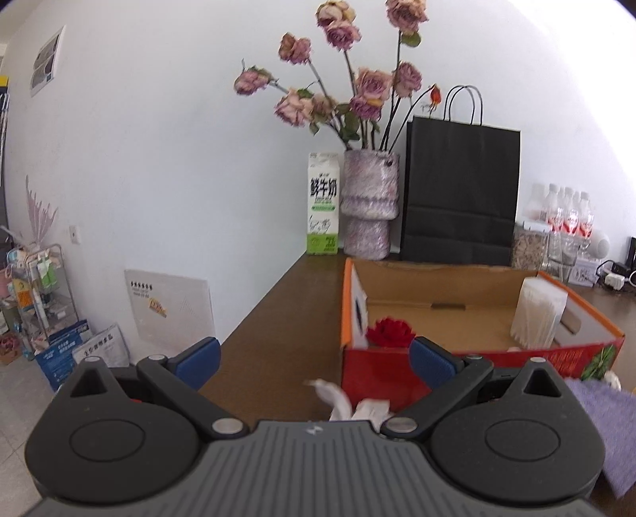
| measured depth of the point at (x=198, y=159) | 806 millimeters. |
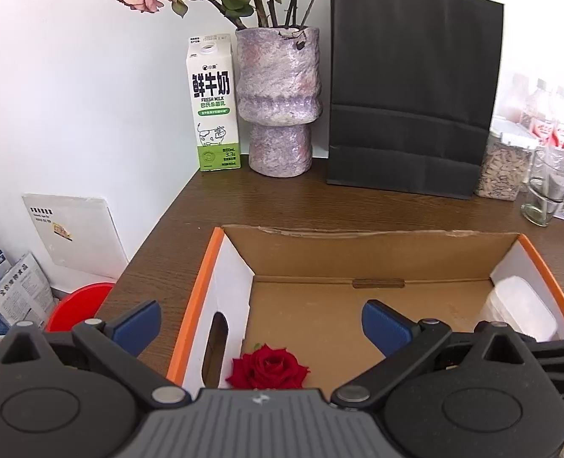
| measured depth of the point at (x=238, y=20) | 375 millimeters. |
